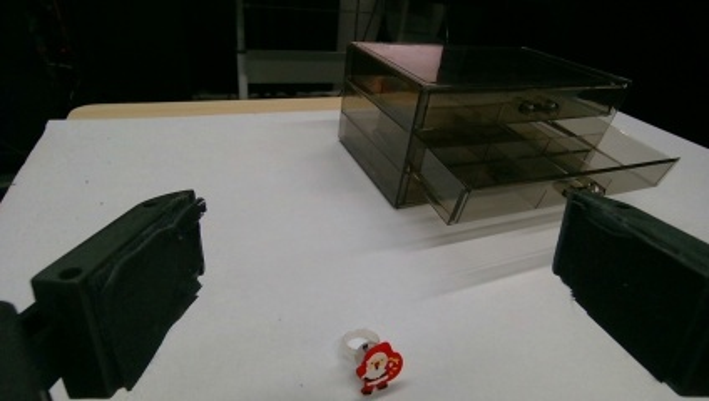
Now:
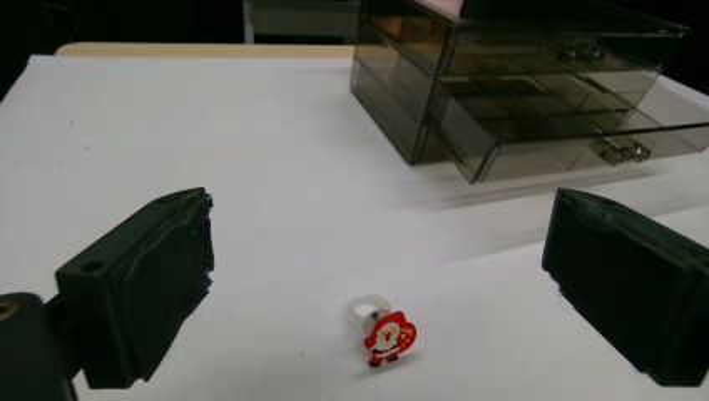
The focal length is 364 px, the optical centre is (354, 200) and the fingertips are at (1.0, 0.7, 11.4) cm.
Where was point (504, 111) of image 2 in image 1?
[477, 156]
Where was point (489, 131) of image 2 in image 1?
[460, 177]
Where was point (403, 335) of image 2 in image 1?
[391, 364]
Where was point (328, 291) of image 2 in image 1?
[323, 327]
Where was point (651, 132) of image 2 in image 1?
[611, 171]
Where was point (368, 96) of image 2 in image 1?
[355, 146]
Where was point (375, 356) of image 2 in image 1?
[366, 384]
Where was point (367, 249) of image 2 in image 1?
[356, 287]
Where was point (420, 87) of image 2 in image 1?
[400, 139]
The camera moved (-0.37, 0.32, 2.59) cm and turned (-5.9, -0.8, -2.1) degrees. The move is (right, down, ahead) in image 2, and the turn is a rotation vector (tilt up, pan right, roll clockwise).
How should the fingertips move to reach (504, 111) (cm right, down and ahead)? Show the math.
In image 1: (477, 156)
Lens distortion: small
Corrected for the turn = (477, 156) rotated by (5.9, 0.8, 2.1) degrees = (487, 122)
Shift in x = 487 - 504 = -17 px
Pixels from centre = 487 - 354 = 133 px
Depth = (focal length * move right - pixels from centre * move ahead) / shift = (364 * (-0.37) - 133 * 2.59) / (-17) = (-134.68 - 344.47) / (-17) = -479.15 / (-17) = 28.2 cm
Right of the camera = (x - centre x) * depth / focal length = (504 - 354) * 28.2 / 364 = 11.6 cm
Down from the camera = (y - centre y) * depth / focal length = (111 - 200) * 28.2 / 364 = -6.9 cm
Offset = (right, down, depth) - fingertips = (11.6, -6.9, 28.2) - (1.0, 0.7, 11.4) = (10.6, -7.6, 16.8) cm
Between the fingers? no
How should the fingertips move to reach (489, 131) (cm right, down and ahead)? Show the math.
In image 1: (460, 177)
Lens distortion: small
Corrected for the turn = (460, 177) rotated by (5.9, 0.8, 2.1) degrees = (468, 143)
Shift in x = 468 - 489 = -21 px
Pixels from centre = 468 - 354 = 114 px
Depth = (focal length * move right - pixels from centre * move ahead) / shift = (364 * (-0.37) - 114 * 2.59) / (-21) = (-134.68 - 295.26) / (-21) = -429.94 / (-21) = 20.5 cm
Right of the camera = (x - centre x) * depth / focal length = (489 - 354) * 20.5 / 364 = 7.6 cm
Down from the camera = (y - centre y) * depth / focal length = (131 - 200) * 20.5 / 364 = -3.9 cm
Offset = (right, down, depth) - fingertips = (7.6, -3.9, 20.5) - (1.0, 0.7, 11.4) = (6.6, -4.6, 9.1) cm
Between the fingers? no
